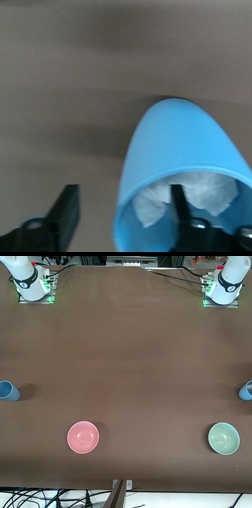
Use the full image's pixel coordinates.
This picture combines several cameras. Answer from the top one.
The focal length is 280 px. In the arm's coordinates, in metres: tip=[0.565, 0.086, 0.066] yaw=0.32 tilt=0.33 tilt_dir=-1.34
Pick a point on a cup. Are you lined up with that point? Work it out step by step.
Cup: pixel (186, 155)
Spot straight below the gripper: (123, 199)
Error right in the image: about 0.032 m
Error up in the image: about 0.044 m
Image right, in the arm's axes = (cos(yaw), sin(yaw)) = (cos(0.32), sin(0.32)) = (0.949, 0.315)
Image up, in the arm's axes = (-sin(yaw), cos(yaw)) = (-0.315, 0.949)
Move = error right * image right + error up * image up = 0.032 * (0.949, 0.315) + 0.044 * (-0.315, 0.949) = (0.017, 0.052) m
Target = tip + move = (0.565, 0.086) + (0.017, 0.052) = (0.582, 0.138) m
Distance to move = sqrt(0.017^2 + 0.052^2) = 0.055 m
Lined up (within 0.02 m)? 0.055 >= 0.02, so no
